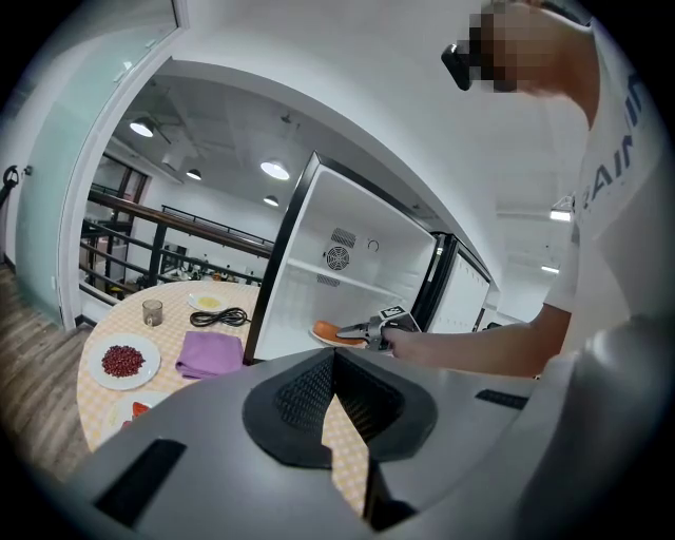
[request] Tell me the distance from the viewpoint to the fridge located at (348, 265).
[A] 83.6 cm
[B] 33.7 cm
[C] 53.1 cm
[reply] C
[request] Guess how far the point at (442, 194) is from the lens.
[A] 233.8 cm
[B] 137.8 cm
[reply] B
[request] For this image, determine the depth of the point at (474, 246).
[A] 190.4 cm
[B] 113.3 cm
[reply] A
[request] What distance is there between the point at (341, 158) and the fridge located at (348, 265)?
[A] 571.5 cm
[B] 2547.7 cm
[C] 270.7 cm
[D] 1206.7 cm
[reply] C
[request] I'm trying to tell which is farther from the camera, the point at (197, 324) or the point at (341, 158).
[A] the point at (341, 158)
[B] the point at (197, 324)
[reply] A
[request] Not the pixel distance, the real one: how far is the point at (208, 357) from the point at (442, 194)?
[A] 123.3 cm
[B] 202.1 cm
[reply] B
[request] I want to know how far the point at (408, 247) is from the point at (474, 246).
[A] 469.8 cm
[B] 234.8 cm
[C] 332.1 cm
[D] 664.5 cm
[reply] B
